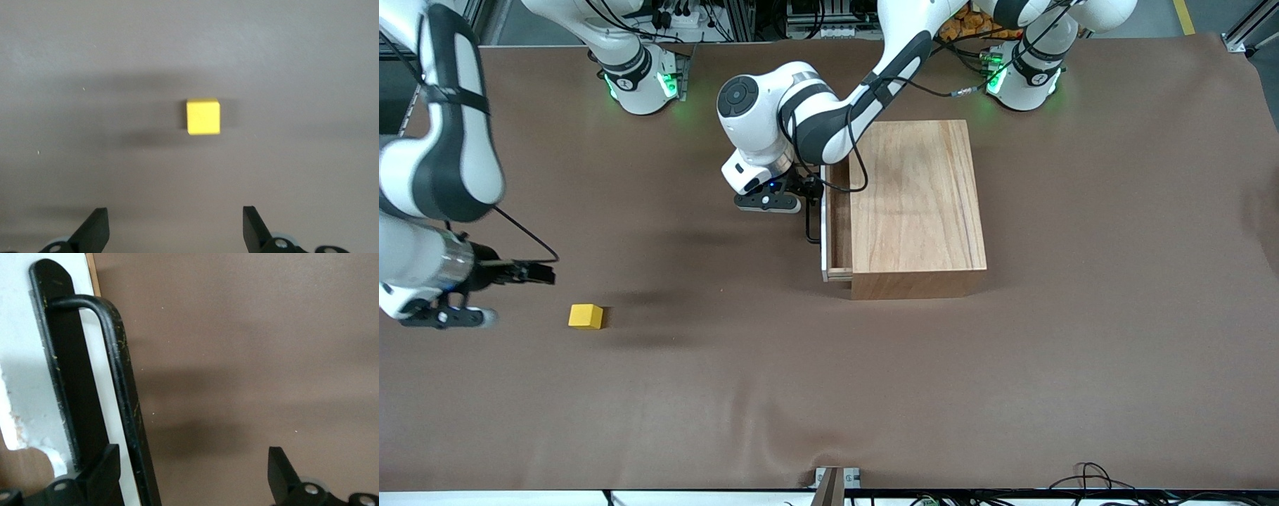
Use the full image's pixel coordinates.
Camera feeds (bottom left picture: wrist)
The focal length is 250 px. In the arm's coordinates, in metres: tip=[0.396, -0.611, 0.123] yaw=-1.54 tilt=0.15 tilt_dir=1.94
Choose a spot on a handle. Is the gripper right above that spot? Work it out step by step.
Handle: at (123, 395)
Going straight down, the gripper lands at: (218, 403)
Gap right in the picture ≈ -0.028 m
Gap up in the picture ≈ 0.052 m
Picture right, in the arm's axes = (cos(yaw), sin(yaw)) = (cos(-1.54), sin(-1.54)) = (0.031, -1.000)
Picture up, in the arm's axes = (-sin(yaw), cos(yaw)) = (1.000, 0.031)
Move = gap right × picture right + gap up × picture up = -0.028 × (0.031, -1.000) + 0.052 × (1.000, 0.031) = (0.051, 0.030) m
Target = tip + move = (0.396, -0.611) + (0.051, 0.030) = (0.447, -0.581) m
Distance to move = √(0.051² + 0.030²) = 0.059 m
Lined up (within 0.02 m)? 0.059 ≥ 0.02, so no
